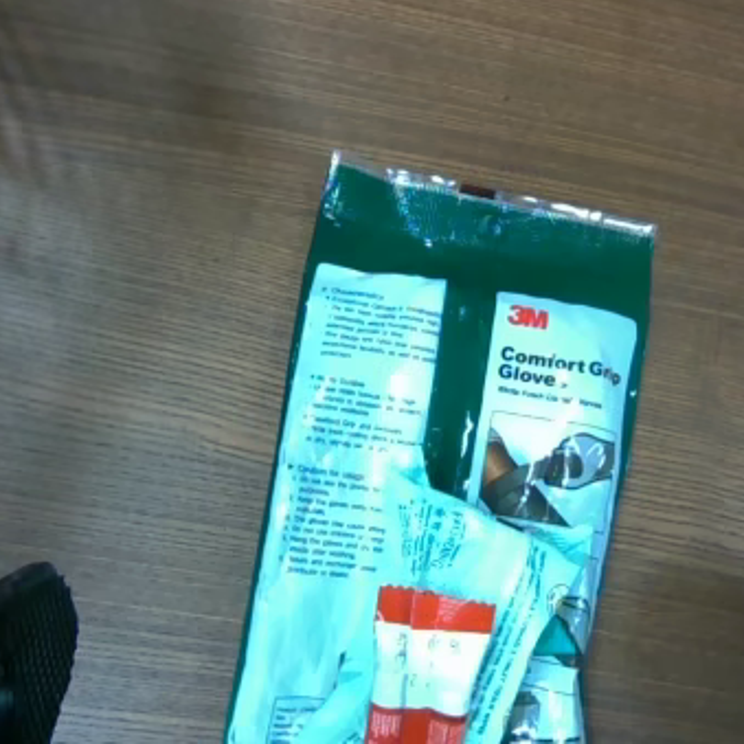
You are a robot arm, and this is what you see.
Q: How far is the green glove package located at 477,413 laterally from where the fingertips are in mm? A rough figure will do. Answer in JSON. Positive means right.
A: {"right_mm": 12}
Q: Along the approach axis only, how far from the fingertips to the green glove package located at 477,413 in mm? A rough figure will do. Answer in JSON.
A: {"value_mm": 159}
